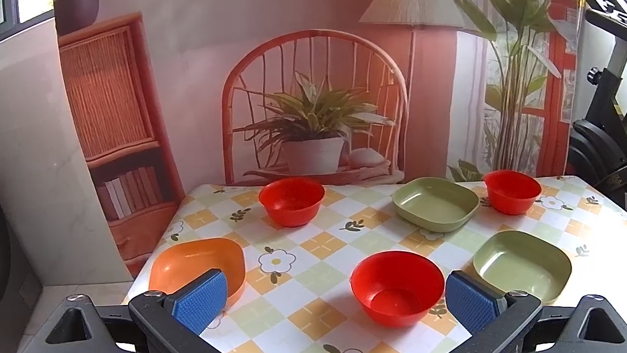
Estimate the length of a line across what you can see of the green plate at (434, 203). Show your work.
True size ≈ 14.4 cm
Edge pixels: (399, 189), (469, 218)
Size in pixels = sqrt((469 - 399)^2 + (218 - 189)^2) = 76 px
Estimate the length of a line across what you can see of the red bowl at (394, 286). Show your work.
True size ≈ 10.6 cm
Edge pixels: (368, 256), (425, 313)
Size in pixels = sqrt((425 - 368)^2 + (313 - 256)^2) = 81 px
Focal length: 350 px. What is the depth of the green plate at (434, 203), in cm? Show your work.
Depth = focal length * true size / size in pixels = 350 * 14.4 / 76 = 66.3 cm
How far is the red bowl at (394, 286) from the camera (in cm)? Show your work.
Depth = focal length * true size / size in pixels = 350 * 10.6 / 81 = 45.8 cm
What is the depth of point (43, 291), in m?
1.09
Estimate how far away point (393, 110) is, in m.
0.78
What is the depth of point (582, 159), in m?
0.89
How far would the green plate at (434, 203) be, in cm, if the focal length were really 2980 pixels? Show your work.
Depth = focal length * true size / size in pixels = 2980 * 14.4 / 76 = 564.6 cm
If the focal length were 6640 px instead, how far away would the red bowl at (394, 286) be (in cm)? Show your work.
Depth = focal length * true size / size in pixels = 6640 * 10.6 / 81 = 868.9 cm
